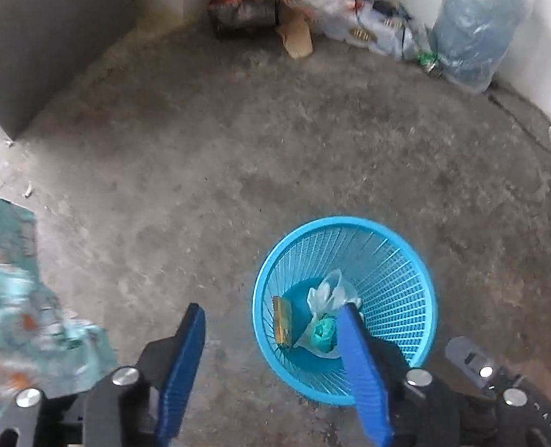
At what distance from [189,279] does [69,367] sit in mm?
410

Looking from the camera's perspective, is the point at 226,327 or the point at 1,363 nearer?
the point at 1,363

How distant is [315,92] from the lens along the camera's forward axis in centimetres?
84.7

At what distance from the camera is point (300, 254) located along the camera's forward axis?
524mm

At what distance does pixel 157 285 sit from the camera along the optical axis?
24.47 inches

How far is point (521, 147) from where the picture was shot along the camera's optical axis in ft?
2.894

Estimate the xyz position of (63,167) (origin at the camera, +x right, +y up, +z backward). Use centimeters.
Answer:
(-51.1, 13.9, -69.4)

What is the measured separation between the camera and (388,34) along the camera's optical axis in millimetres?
876

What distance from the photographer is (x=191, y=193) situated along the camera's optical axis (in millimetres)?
701

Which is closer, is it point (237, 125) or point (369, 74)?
point (237, 125)

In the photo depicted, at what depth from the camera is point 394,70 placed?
0.927 m

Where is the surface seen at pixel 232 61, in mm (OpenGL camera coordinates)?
(-118, 457, -866)

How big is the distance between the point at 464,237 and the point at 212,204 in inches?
23.33

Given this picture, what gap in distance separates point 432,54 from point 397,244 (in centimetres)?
79.6

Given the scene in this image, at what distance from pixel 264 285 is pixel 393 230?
15.93 inches

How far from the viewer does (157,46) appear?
2.861 feet

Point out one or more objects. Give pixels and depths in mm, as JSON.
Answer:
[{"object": "blue basket", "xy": [403, 258], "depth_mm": 470}]

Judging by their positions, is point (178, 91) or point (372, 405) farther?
point (178, 91)
